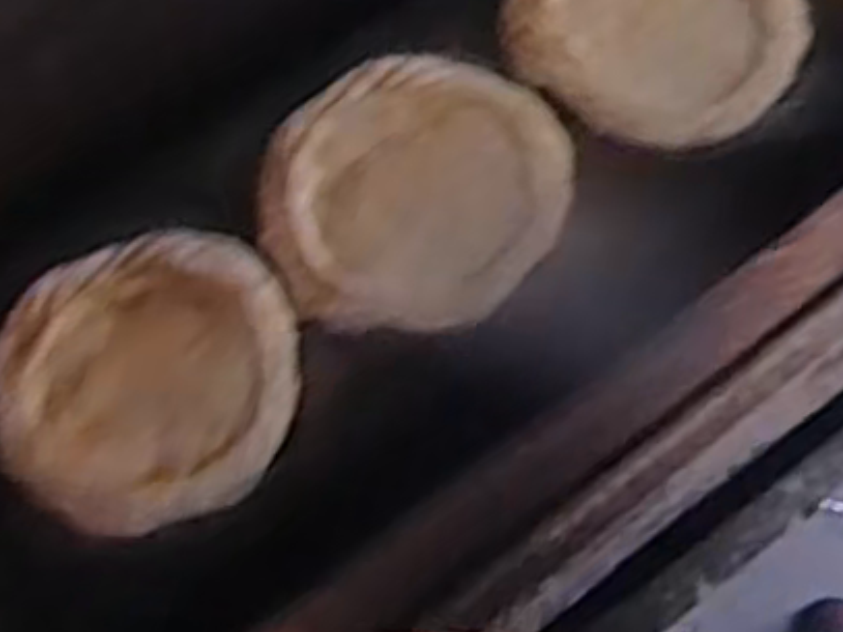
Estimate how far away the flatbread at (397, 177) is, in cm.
64.1
